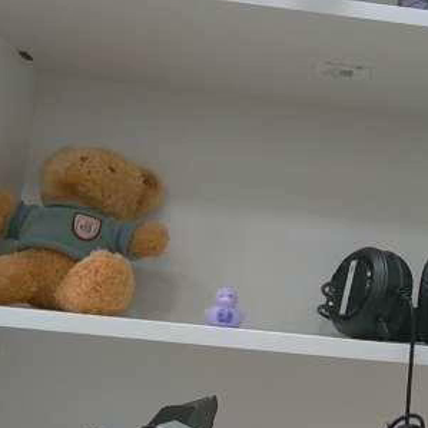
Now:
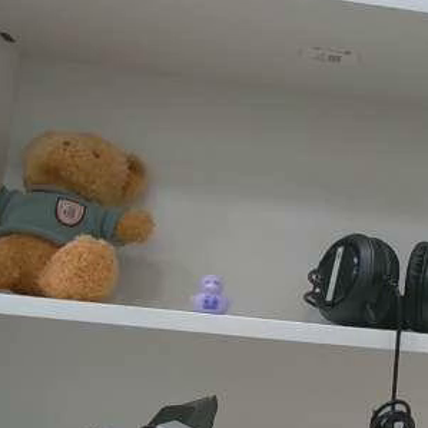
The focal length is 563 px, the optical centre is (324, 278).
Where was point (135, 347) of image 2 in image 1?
[149, 359]
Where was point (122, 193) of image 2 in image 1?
[137, 208]
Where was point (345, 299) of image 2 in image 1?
[359, 312]
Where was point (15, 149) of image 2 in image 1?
[32, 165]
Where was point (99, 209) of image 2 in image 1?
[114, 223]
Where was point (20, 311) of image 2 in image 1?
[38, 325]
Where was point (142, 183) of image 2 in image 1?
[156, 197]
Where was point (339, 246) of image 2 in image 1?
[353, 260]
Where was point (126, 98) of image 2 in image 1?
[141, 113]
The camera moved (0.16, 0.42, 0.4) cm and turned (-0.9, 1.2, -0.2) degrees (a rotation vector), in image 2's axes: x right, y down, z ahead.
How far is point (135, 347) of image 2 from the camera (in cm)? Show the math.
Same point in image 1: (149, 359)
Lens distortion: small
With the camera's turn undone = (149, 359) rotated by (0.9, -1.2, 0.2) degrees = (136, 350)
Parallax in y = 350 - 347 = 3 px, too small to triangulate
Depth ≈ 75.6 cm
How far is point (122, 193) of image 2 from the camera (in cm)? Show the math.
Same point in image 1: (137, 208)
Lens distortion: small
With the camera's turn undone = (137, 208) rotated by (0.9, -1.2, 0.2) degrees = (124, 198)
Parallax in y = 198 - 193 = 5 px, too small to triangulate
Depth ≈ 72.3 cm
